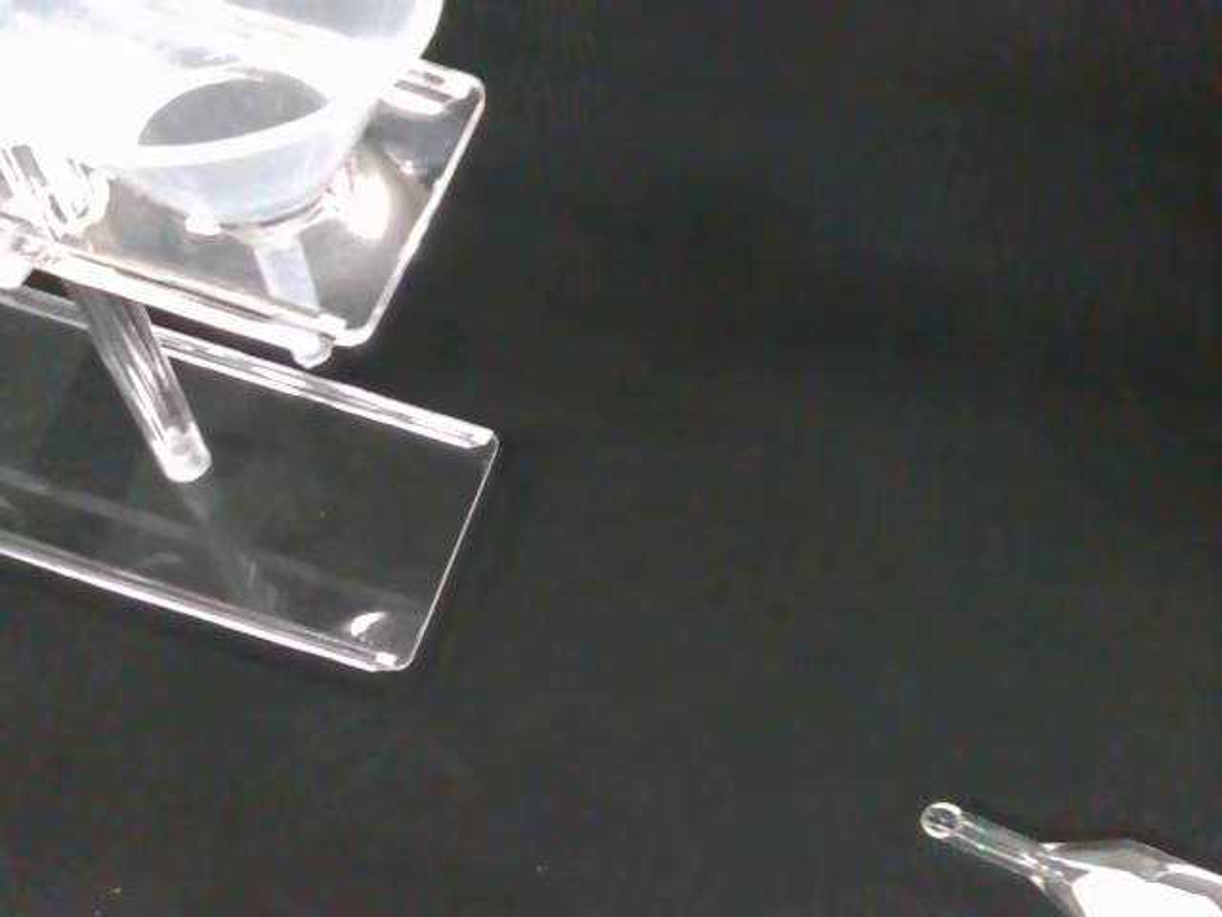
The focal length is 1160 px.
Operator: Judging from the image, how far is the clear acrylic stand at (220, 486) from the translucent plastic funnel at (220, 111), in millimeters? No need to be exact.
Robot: Straight line: 185 mm.
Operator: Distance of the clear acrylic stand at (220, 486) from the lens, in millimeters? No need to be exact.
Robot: It's 410 mm away.
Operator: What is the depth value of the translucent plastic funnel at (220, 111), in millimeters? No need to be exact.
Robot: About 254 mm.
